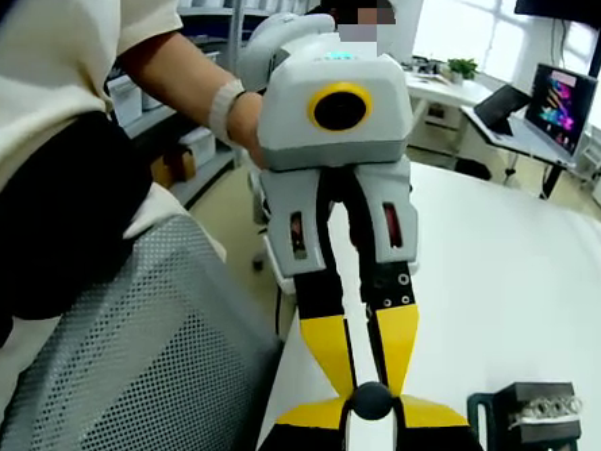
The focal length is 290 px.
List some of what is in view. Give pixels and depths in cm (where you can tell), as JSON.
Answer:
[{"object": "mesh chair", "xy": [124, 405]}, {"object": "stopper", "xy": [372, 400], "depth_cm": 10.1}]

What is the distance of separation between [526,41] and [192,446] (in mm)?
4903

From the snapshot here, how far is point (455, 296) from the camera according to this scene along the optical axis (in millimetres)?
299

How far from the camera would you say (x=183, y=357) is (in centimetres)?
19.1

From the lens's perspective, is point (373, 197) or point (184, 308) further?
point (184, 308)

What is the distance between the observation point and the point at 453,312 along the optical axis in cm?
28.1

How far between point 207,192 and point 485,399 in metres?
1.948

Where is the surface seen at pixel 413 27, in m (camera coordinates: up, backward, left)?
(2.933, -3.183, -1.386)

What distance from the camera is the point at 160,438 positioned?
0.149 metres

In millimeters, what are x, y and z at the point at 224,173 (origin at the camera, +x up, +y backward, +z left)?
(397, -2107, 583)

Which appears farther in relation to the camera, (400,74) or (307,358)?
(307,358)

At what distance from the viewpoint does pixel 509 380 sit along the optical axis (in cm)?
20.4

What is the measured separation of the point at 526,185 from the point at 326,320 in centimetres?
297.4

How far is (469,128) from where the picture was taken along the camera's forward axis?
2.463 meters

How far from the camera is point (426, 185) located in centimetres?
51.0

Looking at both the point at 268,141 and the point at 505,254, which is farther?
the point at 505,254

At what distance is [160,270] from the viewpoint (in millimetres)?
182

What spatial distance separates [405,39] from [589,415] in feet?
14.774
